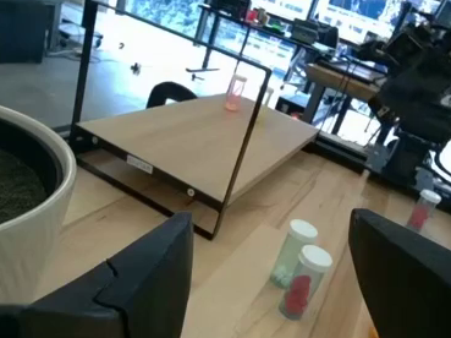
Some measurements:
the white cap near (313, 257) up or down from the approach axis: down
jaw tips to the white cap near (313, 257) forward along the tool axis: 18 cm
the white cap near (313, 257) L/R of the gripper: right
